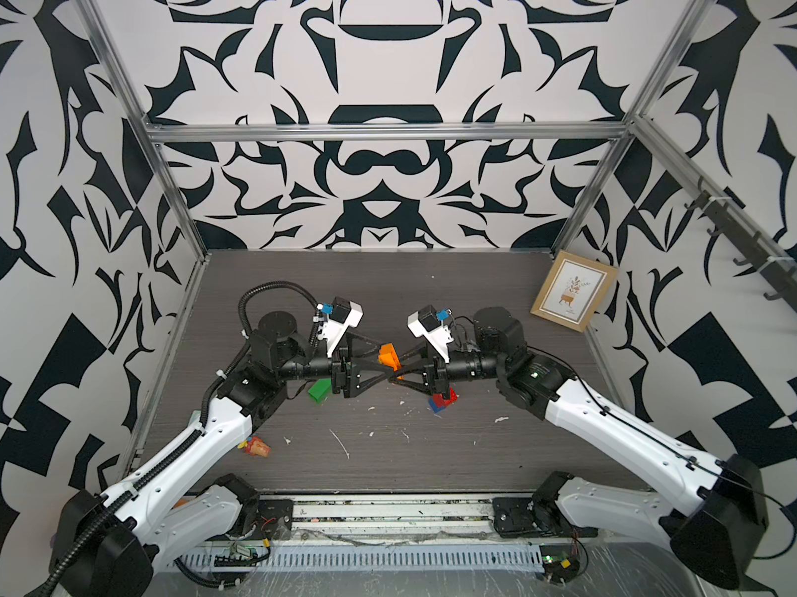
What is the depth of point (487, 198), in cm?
113.2
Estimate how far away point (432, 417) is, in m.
0.895
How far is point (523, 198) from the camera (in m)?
1.131
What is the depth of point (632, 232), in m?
0.944
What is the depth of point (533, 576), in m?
0.697
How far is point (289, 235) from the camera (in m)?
1.237
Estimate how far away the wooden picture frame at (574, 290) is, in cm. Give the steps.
Edge pixels: (561, 322), (586, 258)
Real size: about 18.7 cm
Size in pixels = sqrt((586 - 561)^2 + (322 - 258)^2) = 69 px
Focal length: about 380 px
Distance from the camera = focal length * real size / size in pixels = 380 * 18.7 / 69 = 103.0 cm
